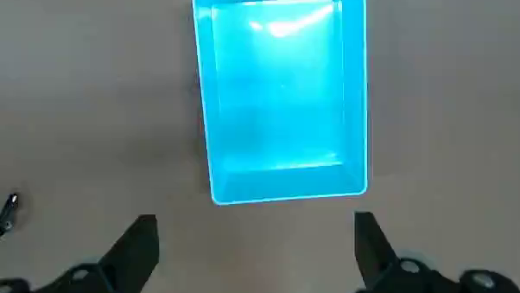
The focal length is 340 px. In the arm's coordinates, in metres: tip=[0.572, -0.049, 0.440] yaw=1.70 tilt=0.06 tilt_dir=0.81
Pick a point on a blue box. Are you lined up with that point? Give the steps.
Blue box: pixel (281, 92)
Going straight down, the gripper lands at: (264, 90)
Error right in the picture ≈ 0.029 m
Error up in the picture ≈ -0.005 m
Picture right, in the arm's axes = (cos(yaw), sin(yaw)) = (cos(1.70), sin(1.70)) = (-0.129, 0.992)
Picture up, in the arm's axes = (-sin(yaw), cos(yaw)) = (-0.992, -0.129)
Move = error right × picture right + error up × picture up = 0.029 × (-0.129, 0.992) + (-0.005) × (-0.992, -0.129) = (0.001, 0.029) m
Target = tip + move = (0.572, -0.049) + (0.001, 0.029) = (0.573, -0.020) m
Length of the move = √(0.001² + 0.029²) = 0.029 m
Lined up (within 0.02 m)? 0.029 ≥ 0.02, so no
